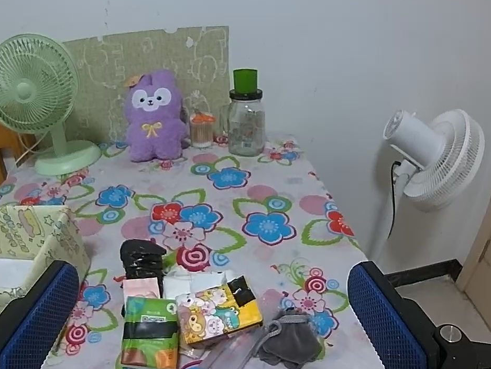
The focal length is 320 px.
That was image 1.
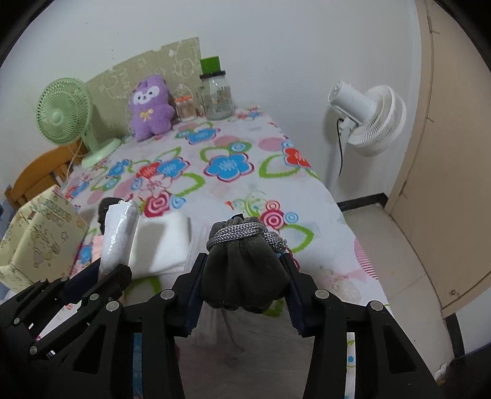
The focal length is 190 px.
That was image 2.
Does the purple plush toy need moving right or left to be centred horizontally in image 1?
Right.
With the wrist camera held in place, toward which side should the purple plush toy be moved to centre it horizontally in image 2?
Right.
